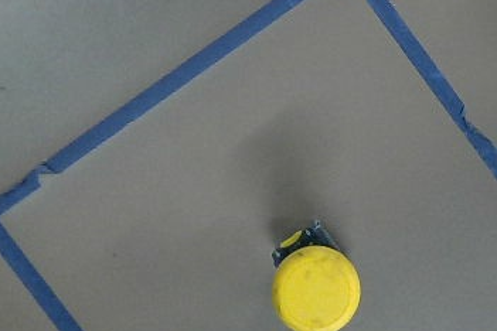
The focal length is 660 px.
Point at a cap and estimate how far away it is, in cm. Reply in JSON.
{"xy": [316, 280], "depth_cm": 28.2}
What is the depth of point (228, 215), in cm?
35.8
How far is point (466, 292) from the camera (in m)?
0.365
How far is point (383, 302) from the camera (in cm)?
36.2
